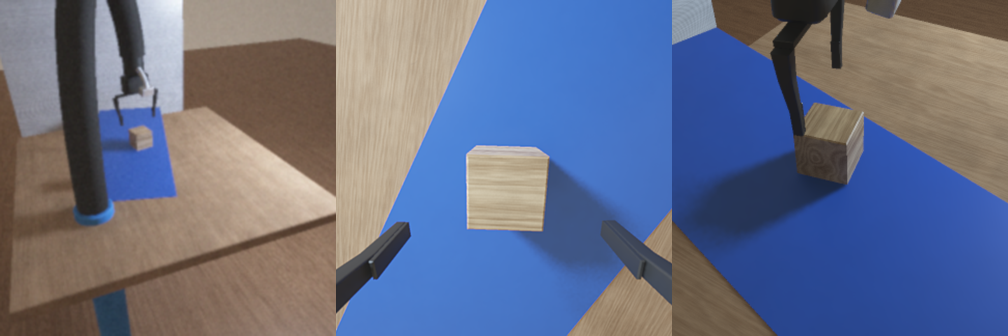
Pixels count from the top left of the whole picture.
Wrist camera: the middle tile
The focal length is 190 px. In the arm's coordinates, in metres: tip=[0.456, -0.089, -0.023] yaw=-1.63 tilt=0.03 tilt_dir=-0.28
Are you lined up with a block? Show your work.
Block: pixel (506, 188)
Spot straight below the gripper: (504, 207)
Error right in the picture ≈ 0.002 m
Error up in the picture ≈ 0.014 m
Picture right, in the arm's axes = (cos(yaw), sin(yaw)) = (cos(-1.63), sin(-1.63)) = (-0.059, -0.998)
Picture up, in the arm's axes = (-sin(yaw), cos(yaw)) = (0.998, -0.059)
Move = error right × picture right + error up × picture up = 0.002 × (-0.059, -0.998) + 0.014 × (0.998, -0.059) = (0.014, -0.003) m
Goal = tip + move = (0.456, -0.089) + (0.014, -0.003) = (0.470, -0.092) m
Length of the move = √(0.014² + (-0.003)²) = 0.014 m
Lined up (within 0.02 m)? 0.014 < 0.02, so yes
